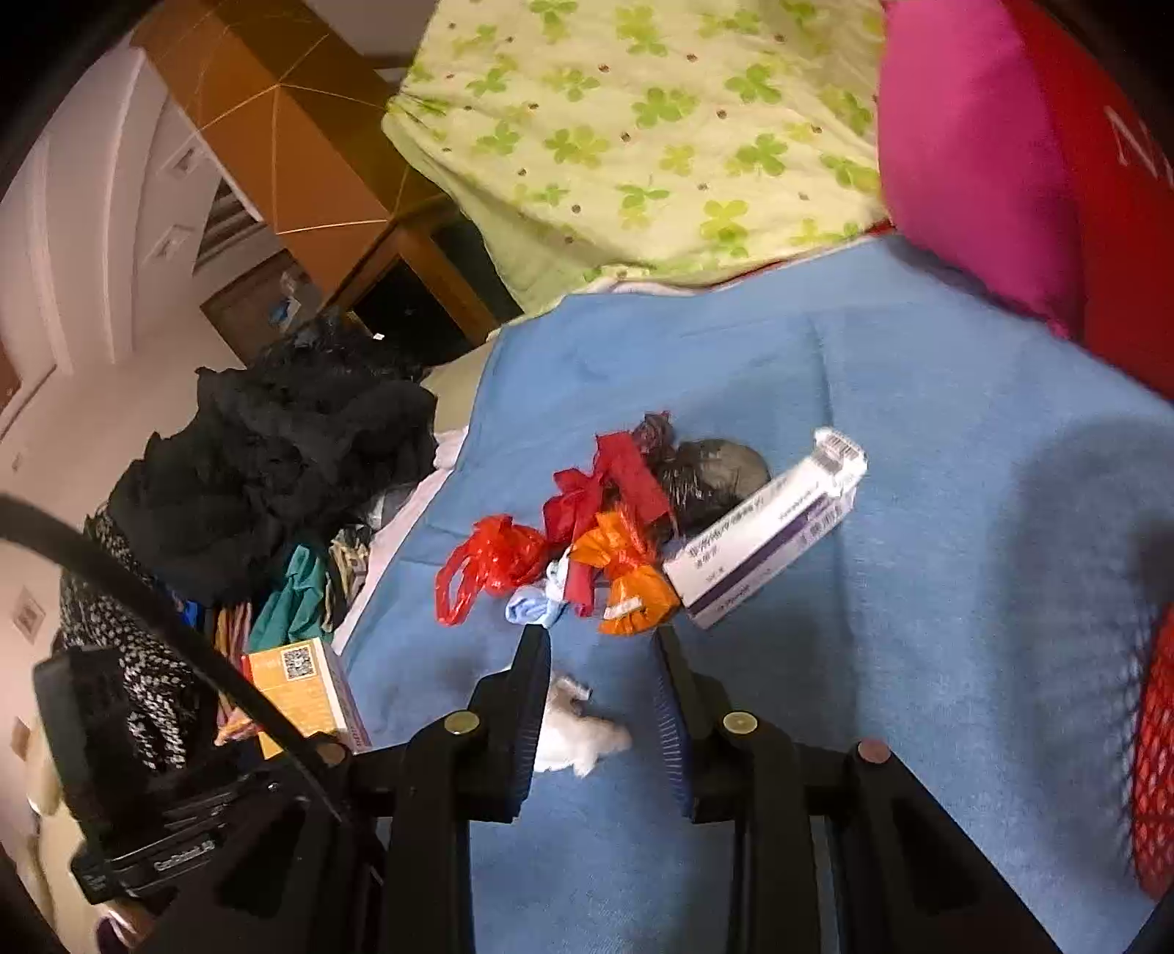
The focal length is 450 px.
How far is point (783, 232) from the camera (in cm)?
57.4
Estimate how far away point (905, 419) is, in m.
0.23
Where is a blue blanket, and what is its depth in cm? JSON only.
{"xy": [972, 624], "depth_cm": 14.0}
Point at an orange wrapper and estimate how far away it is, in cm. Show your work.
Position in the image: (642, 597)
Opposite edges: (595, 525), (646, 629)
Size in the image = √((646 - 595)² + (629 - 525)²) = 116 px
Real size ≈ 6.7 cm
Depth = focal length × real size / size in the image = 450 × 6.7 / 116 = 26.0 cm
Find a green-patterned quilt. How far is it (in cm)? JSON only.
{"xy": [674, 140], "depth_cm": 61.8}
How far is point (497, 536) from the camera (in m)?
0.29
